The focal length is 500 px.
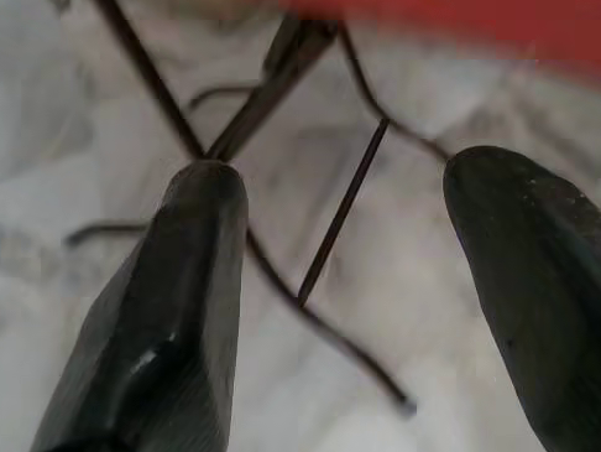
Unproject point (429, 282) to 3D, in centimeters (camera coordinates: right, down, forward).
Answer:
(23.1, 10.1, 91.3)

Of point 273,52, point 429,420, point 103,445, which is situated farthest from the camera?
point 429,420

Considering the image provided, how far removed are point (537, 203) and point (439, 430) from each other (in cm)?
78.3

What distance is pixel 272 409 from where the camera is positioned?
775mm

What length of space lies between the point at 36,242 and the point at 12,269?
6.2cm

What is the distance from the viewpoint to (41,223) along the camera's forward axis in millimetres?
938

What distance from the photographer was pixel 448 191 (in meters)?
0.11

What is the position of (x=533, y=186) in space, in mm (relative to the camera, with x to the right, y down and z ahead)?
(36, -6, 78)

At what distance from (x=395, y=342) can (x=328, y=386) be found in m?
0.14

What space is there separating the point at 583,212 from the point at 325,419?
0.76 m

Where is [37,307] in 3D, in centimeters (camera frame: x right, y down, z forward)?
(-44.2, 13.6, 84.3)

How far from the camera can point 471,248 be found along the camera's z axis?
0.10 metres

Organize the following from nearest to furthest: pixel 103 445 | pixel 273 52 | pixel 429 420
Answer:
1. pixel 103 445
2. pixel 273 52
3. pixel 429 420

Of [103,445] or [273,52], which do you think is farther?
[273,52]

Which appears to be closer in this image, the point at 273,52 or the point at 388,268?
the point at 273,52

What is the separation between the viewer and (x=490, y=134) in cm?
118.5

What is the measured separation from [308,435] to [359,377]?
0.386 feet

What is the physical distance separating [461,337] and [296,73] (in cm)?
56.6

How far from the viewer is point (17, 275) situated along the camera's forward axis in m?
0.87

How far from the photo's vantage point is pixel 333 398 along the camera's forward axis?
78.8cm

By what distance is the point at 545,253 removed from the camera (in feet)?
0.22

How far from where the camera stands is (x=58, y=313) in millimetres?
840
